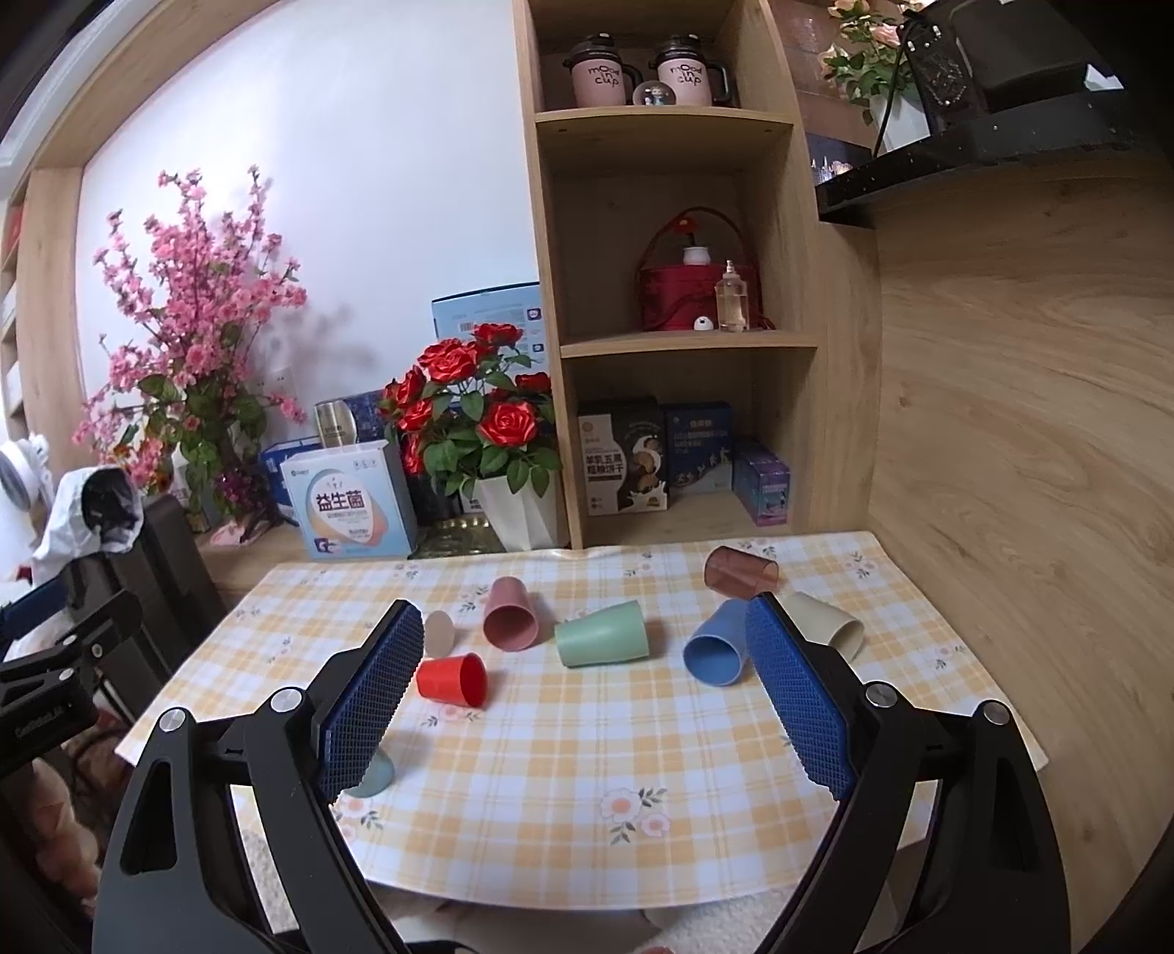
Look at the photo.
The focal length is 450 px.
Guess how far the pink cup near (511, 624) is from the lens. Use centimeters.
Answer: About 59.6 cm.
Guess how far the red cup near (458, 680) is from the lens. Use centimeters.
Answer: About 44.7 cm.
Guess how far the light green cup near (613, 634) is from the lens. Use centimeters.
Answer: About 50.5 cm.
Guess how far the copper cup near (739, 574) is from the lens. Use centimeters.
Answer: About 59.1 cm.
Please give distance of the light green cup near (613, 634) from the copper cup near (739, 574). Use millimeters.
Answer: Around 207 mm.
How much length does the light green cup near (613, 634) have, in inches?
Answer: Probably 4.1 in.
